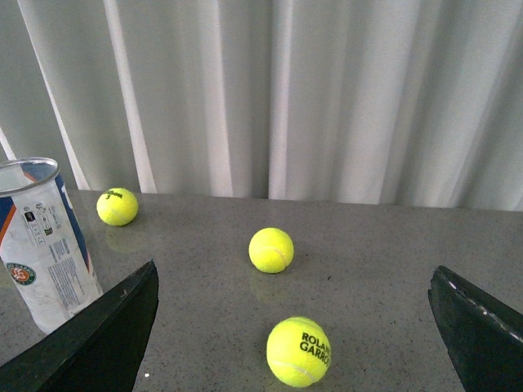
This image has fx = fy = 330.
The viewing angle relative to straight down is 61°.
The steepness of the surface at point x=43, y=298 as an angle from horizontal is 81°.
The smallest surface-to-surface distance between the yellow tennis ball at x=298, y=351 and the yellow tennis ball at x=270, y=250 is 12.6 cm.
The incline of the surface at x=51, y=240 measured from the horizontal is 89°.
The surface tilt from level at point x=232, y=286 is 0°.
